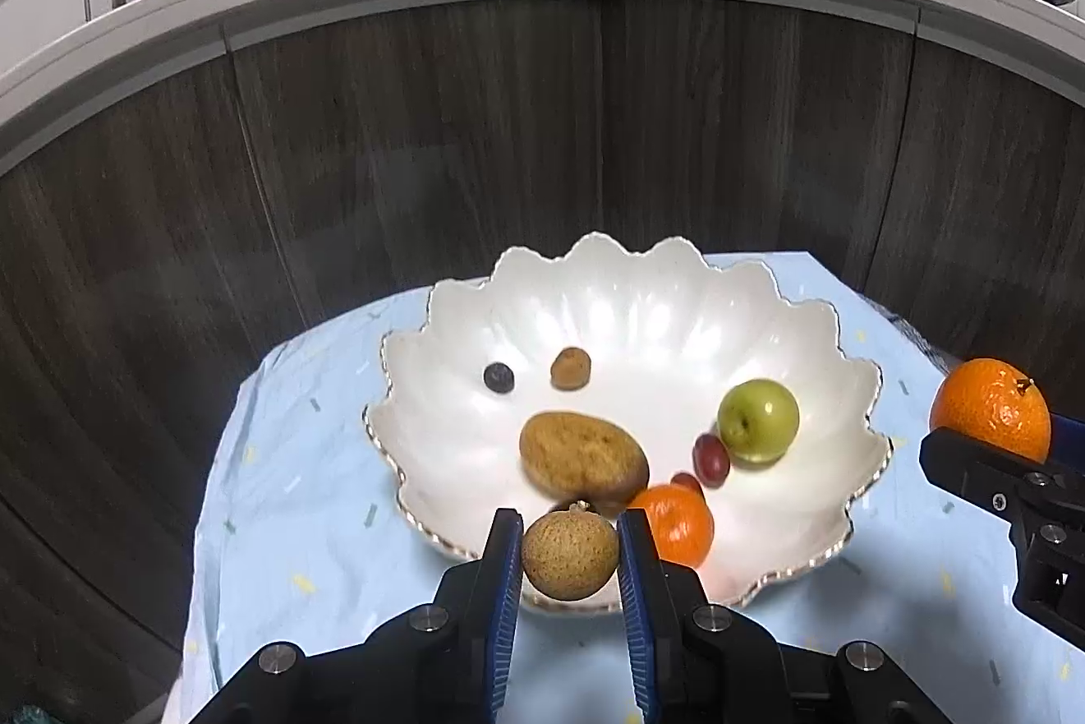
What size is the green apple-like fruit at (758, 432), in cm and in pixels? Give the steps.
Real span ≈ 4.7 cm
Edge pixels: (758, 379), (758, 463)
Span in pixels = 463 - 379 = 84 px
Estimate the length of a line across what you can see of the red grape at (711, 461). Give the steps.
Real span ≈ 3.1 cm
Edge pixels: (706, 434), (716, 487)
Span in pixels = √((716 - 706)² + (487 - 434)²) = 54 px
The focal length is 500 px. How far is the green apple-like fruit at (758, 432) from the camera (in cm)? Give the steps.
Distance from the camera = focal length × real span / span in pixels = 500 × 4.7 / 84 = 28.0 cm
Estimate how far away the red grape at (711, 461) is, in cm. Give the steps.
Distance from the camera = focal length × real span / span in pixels = 500 × 3.1 / 54 = 28.7 cm
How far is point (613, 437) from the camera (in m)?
0.26
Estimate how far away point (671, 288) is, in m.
0.36
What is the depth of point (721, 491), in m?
0.27
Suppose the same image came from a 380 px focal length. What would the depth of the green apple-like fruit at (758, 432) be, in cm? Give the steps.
Distance from the camera = focal length × real span / span in pixels = 380 × 4.7 / 84 = 21.3 cm
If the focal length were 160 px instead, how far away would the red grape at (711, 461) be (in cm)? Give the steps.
Distance from the camera = focal length × real span / span in pixels = 160 × 3.1 / 54 = 9.2 cm
